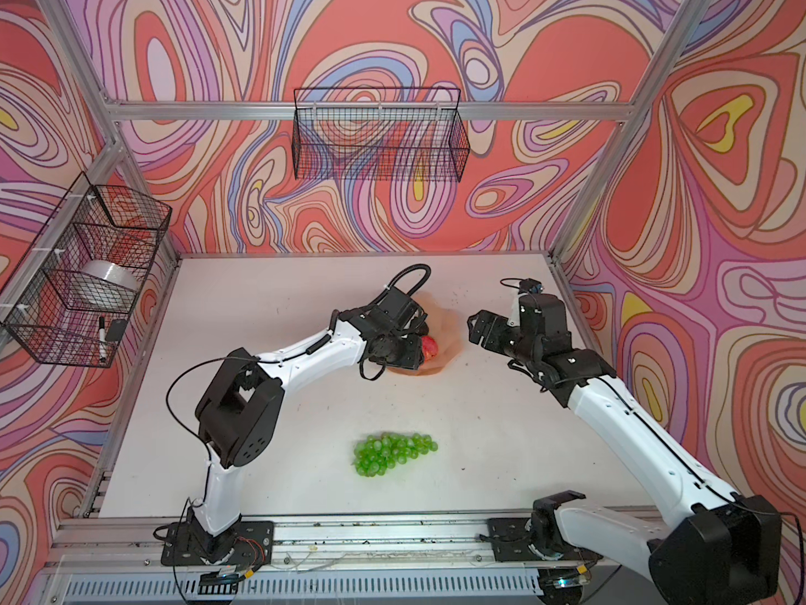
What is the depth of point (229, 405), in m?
0.52
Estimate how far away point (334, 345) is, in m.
0.59
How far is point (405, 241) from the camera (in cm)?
125.9
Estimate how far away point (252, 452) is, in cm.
52.2
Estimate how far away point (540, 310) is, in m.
0.61
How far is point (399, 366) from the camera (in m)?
0.80
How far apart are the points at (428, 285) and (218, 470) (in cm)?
48.4
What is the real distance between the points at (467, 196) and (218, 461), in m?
0.94
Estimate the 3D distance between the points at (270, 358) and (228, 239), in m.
0.79
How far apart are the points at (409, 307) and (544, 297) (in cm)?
21.9
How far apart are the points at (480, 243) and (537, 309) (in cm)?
69.0
